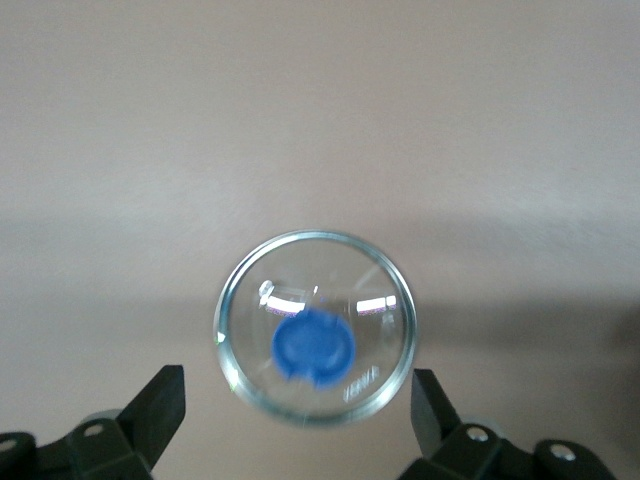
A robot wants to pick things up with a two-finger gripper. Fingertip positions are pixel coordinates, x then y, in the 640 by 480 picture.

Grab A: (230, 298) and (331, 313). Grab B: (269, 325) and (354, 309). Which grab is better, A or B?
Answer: B

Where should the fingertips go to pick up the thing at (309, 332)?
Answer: [[265, 327], [365, 345]]

